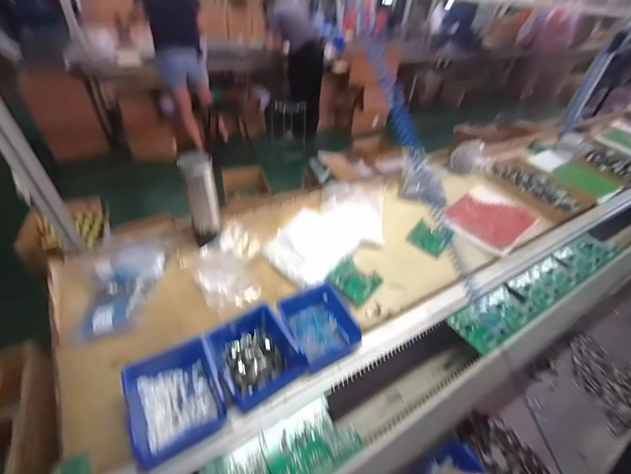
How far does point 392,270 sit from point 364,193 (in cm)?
24.4

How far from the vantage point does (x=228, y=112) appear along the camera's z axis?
2399mm

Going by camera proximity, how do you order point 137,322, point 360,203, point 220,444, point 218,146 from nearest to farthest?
point 220,444, point 137,322, point 360,203, point 218,146

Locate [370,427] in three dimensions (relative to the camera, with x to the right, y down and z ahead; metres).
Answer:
(0.098, 0.340, 0.528)

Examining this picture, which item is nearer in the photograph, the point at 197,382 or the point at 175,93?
the point at 197,382

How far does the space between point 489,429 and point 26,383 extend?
2.641 ft

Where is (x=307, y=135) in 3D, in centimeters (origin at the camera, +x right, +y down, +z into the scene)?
(-7.2, -92.5, 268.8)

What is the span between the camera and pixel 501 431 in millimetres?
500

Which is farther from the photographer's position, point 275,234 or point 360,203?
point 360,203

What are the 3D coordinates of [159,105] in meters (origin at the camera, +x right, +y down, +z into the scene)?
(-1.201, -1.016, 2.274)

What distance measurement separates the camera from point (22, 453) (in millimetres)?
466

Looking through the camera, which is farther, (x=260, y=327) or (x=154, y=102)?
(x=154, y=102)

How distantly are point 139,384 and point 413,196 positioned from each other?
2.682 feet

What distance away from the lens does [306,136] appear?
268.5 centimetres

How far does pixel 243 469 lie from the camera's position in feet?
1.34

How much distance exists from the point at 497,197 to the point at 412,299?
1.764 feet

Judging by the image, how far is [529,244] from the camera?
841 mm

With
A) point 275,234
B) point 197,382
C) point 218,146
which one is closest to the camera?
point 197,382

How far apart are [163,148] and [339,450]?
2.57 meters

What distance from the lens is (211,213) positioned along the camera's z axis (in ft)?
2.10

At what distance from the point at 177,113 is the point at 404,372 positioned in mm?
2477

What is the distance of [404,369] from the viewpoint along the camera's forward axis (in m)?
0.66

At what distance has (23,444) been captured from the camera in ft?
1.55
